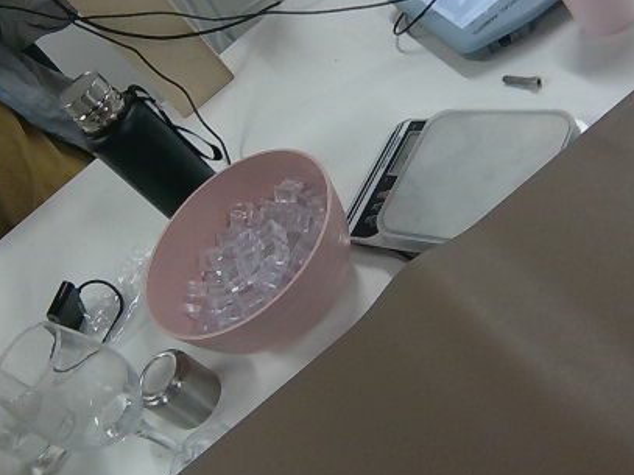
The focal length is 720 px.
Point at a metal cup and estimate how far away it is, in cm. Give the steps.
Location: (183, 390)
Endpoints: (145, 368), (213, 409)
Apparent size = √((213 − 145)² + (409 − 368)²) = 79 px
Actual size ≈ 6.9 cm
Distance = focal length × actual size ÷ apparent size = 720 × 6.9 ÷ 79 = 62.9 cm
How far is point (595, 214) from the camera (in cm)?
43.5
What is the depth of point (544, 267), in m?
0.431
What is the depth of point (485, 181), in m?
0.595
